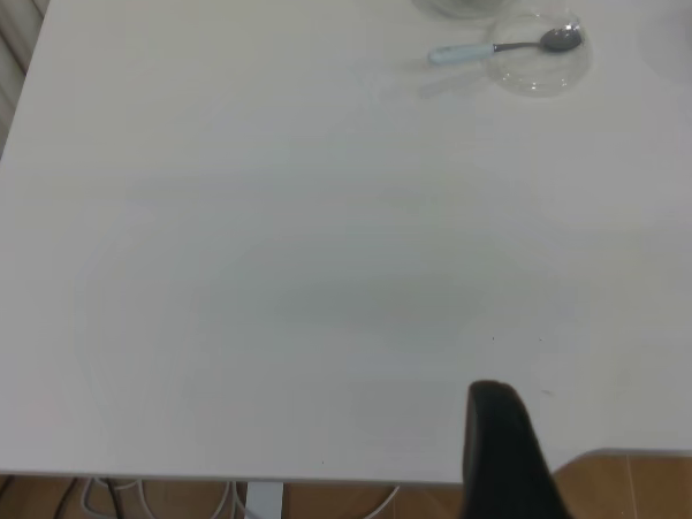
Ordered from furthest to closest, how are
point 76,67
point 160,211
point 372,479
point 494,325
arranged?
point 76,67 > point 160,211 > point 494,325 > point 372,479

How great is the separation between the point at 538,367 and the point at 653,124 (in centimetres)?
22.2

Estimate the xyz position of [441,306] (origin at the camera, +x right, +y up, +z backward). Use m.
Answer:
(0.066, -0.033, -0.488)

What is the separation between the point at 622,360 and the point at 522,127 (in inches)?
7.72

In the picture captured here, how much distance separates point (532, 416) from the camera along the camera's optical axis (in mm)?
451

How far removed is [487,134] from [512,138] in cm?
2.0

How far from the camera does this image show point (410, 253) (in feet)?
1.67

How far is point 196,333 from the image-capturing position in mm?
488

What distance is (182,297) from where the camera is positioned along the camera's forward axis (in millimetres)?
501

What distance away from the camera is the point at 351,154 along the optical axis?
1.797ft

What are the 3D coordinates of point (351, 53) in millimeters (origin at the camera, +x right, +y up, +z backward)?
(5, 172, -591)

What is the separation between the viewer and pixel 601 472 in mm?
1150

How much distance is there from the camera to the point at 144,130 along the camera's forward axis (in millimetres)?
567

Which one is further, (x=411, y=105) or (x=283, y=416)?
(x=411, y=105)

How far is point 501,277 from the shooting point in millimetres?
495

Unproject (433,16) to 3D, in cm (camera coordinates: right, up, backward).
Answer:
(7.4, 20.6, -60.4)

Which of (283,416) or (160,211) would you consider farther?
(160,211)

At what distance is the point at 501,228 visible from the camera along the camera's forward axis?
51.3 cm

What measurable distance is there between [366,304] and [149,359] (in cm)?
15.3

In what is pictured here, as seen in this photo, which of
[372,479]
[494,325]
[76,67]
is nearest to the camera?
[372,479]

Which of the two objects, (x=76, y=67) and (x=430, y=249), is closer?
(x=430, y=249)

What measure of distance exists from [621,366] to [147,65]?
43.7 centimetres

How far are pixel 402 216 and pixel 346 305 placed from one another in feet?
0.27
